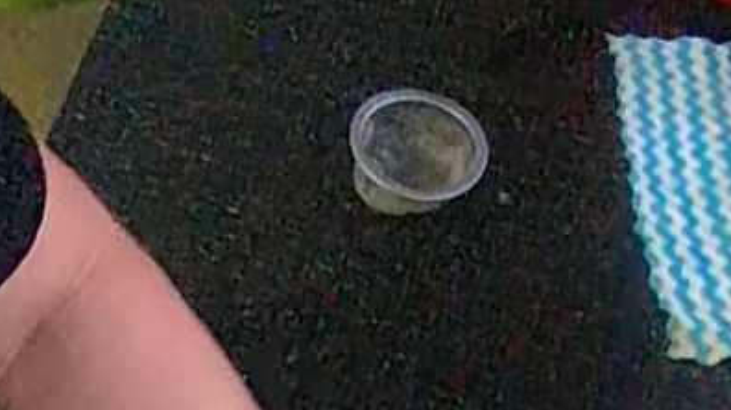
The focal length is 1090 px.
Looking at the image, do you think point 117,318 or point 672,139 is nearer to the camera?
point 117,318

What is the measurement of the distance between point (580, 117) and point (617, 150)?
0.04 m

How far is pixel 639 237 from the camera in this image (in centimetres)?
60.0

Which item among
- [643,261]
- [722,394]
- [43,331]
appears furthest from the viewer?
[643,261]

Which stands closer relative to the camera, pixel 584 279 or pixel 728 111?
pixel 584 279

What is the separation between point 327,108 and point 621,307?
188 mm

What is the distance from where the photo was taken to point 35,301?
32.6cm

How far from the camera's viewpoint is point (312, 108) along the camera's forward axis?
578mm

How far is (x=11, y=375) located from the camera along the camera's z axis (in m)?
0.33

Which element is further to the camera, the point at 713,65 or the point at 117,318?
the point at 713,65

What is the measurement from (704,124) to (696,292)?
0.12 meters

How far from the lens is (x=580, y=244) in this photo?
59.0 cm

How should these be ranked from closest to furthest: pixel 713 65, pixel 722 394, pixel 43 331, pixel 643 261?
pixel 43 331 < pixel 722 394 < pixel 643 261 < pixel 713 65

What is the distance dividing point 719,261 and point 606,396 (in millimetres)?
109

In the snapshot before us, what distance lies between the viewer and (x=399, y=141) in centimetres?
60.8

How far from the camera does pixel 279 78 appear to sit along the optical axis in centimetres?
57.7

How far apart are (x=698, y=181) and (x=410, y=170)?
167 mm

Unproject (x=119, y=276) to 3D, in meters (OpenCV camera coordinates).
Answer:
(-0.074, 0.021, 0.330)

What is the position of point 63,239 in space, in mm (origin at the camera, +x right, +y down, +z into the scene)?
(-89, 10, 326)

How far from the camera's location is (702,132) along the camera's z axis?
0.64 meters

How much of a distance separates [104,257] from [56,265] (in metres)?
0.01

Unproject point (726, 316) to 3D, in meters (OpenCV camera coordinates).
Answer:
(0.191, 0.059, 0.572)

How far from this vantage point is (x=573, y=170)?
0.62 metres
